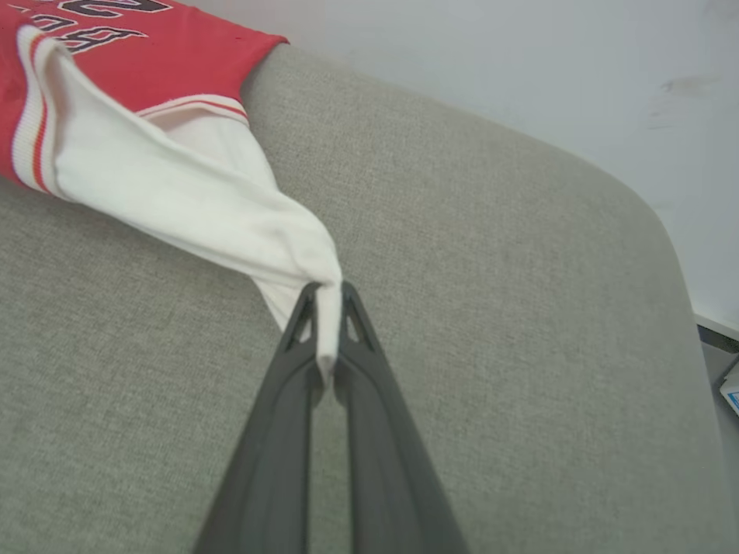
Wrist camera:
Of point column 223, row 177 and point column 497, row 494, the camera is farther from point column 497, row 494.
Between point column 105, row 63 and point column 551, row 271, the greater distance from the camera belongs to point column 551, row 271.
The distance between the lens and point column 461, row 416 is 186 mm.
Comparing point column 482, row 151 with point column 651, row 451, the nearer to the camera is point column 651, row 451.
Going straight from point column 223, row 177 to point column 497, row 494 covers 182 mm.
